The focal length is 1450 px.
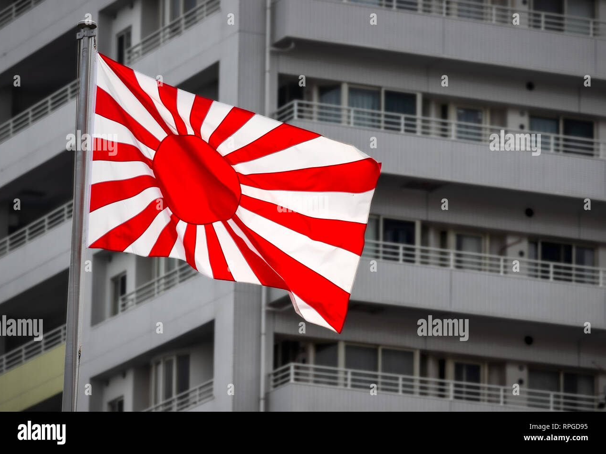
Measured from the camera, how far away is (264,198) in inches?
739

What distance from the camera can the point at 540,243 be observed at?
42407 millimetres

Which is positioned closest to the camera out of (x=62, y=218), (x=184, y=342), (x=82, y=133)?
(x=82, y=133)

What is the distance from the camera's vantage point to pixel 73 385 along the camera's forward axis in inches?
643

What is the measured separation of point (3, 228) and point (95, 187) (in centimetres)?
3135

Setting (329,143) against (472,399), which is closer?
(329,143)

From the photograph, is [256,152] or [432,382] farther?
[432,382]

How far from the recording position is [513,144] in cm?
4147

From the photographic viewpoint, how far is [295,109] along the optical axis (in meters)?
38.7

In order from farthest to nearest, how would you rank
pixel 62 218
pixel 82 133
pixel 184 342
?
pixel 62 218, pixel 184 342, pixel 82 133

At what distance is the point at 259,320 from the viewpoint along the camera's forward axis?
1515 inches

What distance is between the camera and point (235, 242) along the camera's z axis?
1864cm

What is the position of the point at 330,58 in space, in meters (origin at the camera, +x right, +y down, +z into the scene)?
(0.76, -4.72, 40.59)

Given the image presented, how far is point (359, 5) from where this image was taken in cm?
4013

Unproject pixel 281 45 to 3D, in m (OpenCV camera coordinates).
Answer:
(-0.60, -4.99, 39.91)

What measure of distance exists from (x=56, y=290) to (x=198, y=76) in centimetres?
973

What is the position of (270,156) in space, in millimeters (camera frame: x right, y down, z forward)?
(-424, -918, 18750)

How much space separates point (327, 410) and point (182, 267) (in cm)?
633

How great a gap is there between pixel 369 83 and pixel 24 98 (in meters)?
14.8

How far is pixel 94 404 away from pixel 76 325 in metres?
27.3

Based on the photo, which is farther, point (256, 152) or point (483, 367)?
point (483, 367)

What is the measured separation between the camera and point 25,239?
47.2m

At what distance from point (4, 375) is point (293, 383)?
12.2m
